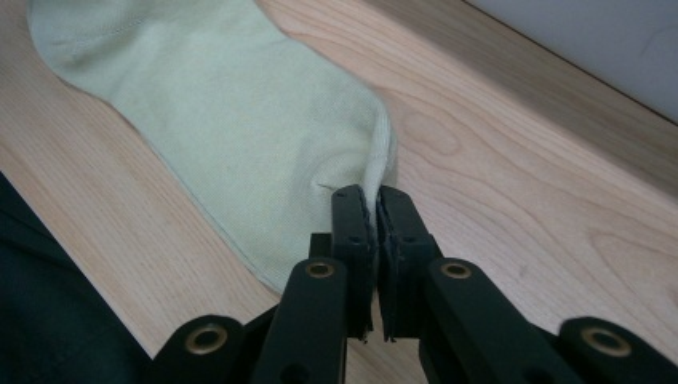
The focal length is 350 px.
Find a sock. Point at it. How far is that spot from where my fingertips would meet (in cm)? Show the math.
Where the fingertips would meet: pixel (365, 212), depth: about 11.2 cm
Sock: pixel (263, 124), depth: about 13.3 cm
Forward = object depth - fingertip depth = 13.3 - 11.2 = 2.1 cm
Right of the fingertips: about -3.8 cm
Down from the fingertips: about -3.2 cm
Total distance = sqrt(forward^2 + right^2 + down^2) = sqrt(2.1^2 + (-3.8)^2 + (-3.2)^2) = 5.4 cm
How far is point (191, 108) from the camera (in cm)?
14.3
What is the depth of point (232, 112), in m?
0.14
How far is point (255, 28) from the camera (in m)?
0.16
